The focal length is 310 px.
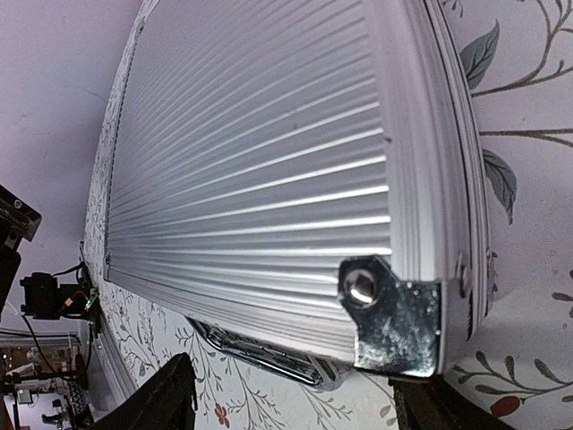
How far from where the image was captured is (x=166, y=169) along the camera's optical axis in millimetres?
110

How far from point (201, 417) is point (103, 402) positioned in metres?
0.503

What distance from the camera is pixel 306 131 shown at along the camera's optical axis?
6.1 cm

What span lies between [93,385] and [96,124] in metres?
0.638

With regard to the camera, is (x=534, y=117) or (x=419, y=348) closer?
(x=419, y=348)

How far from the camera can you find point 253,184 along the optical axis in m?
0.072

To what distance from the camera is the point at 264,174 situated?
69mm

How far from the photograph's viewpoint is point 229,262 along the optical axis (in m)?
0.075

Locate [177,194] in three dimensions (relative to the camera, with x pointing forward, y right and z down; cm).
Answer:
(10.1, -3.8, -0.6)

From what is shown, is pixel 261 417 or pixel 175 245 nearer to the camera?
pixel 175 245

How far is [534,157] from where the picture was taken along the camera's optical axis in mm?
74

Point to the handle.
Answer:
[269,354]

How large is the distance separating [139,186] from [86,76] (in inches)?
26.93

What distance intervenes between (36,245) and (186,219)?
2.558 feet

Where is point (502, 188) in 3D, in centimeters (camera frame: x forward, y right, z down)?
(8.2, 6.9, -0.8)

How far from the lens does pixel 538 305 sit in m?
0.069

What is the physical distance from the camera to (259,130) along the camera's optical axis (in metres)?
0.072

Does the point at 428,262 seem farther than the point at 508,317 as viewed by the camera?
No
